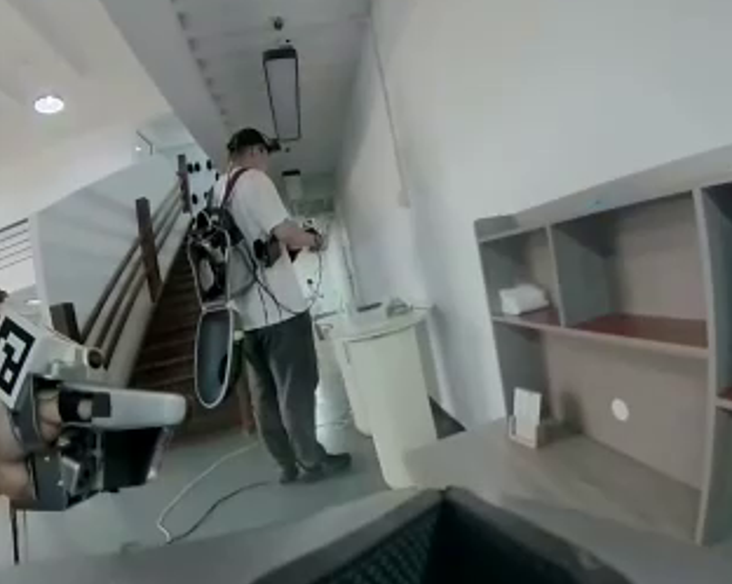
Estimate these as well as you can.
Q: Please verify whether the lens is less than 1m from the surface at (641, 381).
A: Yes.
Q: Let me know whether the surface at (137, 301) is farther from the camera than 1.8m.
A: Yes.
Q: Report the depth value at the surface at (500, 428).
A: Approximately 0.94m.
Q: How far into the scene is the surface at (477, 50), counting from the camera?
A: Approximately 0.93m.
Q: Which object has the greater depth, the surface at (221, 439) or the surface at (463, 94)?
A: The surface at (221, 439).
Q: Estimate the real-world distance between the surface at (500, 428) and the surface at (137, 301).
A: Approximately 4.45m.
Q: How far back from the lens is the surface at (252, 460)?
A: Approximately 2.15m.
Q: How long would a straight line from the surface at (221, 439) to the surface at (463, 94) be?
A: Approximately 2.78m.
